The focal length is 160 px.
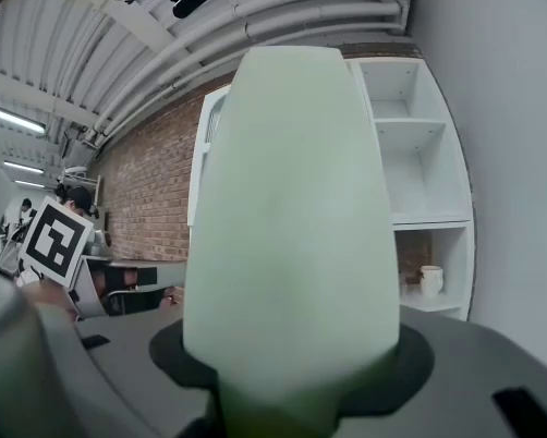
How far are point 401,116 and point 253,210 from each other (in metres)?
0.94

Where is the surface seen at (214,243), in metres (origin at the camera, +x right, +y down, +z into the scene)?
(-0.022, 0.009, 0.059)

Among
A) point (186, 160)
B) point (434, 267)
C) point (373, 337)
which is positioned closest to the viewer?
point (373, 337)

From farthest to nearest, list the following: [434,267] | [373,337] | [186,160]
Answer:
1. [186,160]
2. [434,267]
3. [373,337]

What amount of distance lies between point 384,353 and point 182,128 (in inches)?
64.95

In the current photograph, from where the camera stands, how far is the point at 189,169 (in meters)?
1.13

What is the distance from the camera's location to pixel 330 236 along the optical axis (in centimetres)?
5.2

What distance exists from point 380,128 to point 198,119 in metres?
1.29

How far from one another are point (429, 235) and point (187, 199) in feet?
4.65

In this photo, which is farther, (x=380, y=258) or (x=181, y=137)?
(x=181, y=137)

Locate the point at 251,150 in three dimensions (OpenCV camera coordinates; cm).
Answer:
(-0.9, -2.7, 6.2)

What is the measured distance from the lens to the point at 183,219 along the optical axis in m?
1.11

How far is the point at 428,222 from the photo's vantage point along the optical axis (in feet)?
1.15

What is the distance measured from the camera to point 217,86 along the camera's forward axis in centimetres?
112.3

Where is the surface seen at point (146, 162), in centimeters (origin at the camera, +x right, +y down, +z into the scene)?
(-127.2, -54.6, 138.8)

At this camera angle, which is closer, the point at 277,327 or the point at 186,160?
the point at 277,327

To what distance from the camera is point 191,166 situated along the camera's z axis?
1.12m

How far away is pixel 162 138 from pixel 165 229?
85.8 centimetres

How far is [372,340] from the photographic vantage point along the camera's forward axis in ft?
0.15

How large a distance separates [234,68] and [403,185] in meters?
1.52

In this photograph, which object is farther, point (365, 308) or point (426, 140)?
point (426, 140)

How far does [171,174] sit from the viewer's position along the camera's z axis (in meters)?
1.20

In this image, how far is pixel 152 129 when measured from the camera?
1.44 meters
